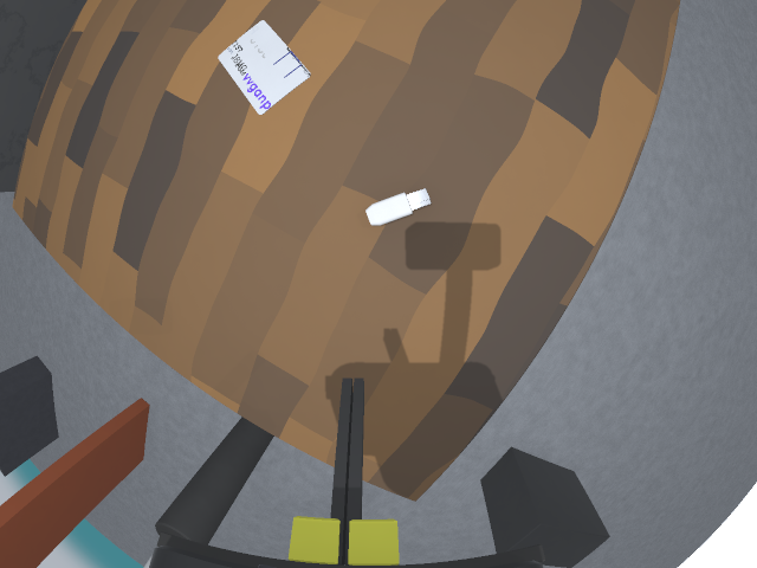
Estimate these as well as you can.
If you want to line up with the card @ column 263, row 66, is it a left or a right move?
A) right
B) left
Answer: B
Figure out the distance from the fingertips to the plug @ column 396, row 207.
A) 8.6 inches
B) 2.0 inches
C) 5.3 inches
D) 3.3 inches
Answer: C
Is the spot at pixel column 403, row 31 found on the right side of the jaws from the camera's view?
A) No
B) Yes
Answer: B
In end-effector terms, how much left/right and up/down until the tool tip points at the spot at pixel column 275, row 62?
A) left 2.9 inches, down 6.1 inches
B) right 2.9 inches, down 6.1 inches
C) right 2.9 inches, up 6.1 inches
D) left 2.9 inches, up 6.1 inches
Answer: D
